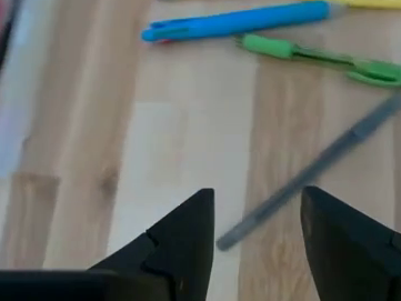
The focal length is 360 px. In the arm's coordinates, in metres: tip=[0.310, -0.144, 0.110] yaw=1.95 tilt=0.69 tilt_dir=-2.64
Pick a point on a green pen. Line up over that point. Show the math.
Green pen: pixel (341, 62)
Spot straight below the gripper: (264, 236)
Gap right in the picture ≈ 0.055 m
Gap up in the picture ≈ 0.111 m
Picture right, in the arm's axes = (cos(yaw), sin(yaw)) = (cos(1.95), sin(1.95)) = (-0.370, 0.929)
Picture up, in the arm's axes = (-sin(yaw), cos(yaw)) = (-0.929, -0.370)
Move = gap right × picture right + gap up × picture up = 0.055 × (-0.370, 0.929) + 0.111 × (-0.929, -0.370) = (-0.123, 0.010) m
Goal = tip + move = (0.310, -0.144) + (-0.123, 0.010) = (0.187, -0.134) m
Distance to move = √((-0.123)² + 0.010²) = 0.123 m
Lined up before moving (within 0.02 m)? 0.123 ≥ 0.02, so no
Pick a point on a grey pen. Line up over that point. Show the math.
Grey pen: pixel (313, 173)
Spot straight below the gripper: (264, 236)
Gap right in the picture ≈ 0.032 m
Gap up in the picture ≈ 0.038 m
Picture right, in the arm's axes = (cos(yaw), sin(yaw)) = (cos(1.95), sin(1.95)) = (-0.370, 0.929)
Picture up, in the arm's axes = (-sin(yaw), cos(yaw)) = (-0.929, -0.370)
Move = gap right × picture right + gap up × picture up = 0.032 × (-0.370, 0.929) + 0.038 × (-0.929, -0.370) = (-0.047, 0.016) m
Goal = tip + move = (0.310, -0.144) + (-0.047, 0.016) = (0.263, -0.128) m
Distance to move = √((-0.047)² + 0.016²) = 0.050 m
Lined up before moving (within 0.02 m)? 0.050 ≥ 0.02, so no
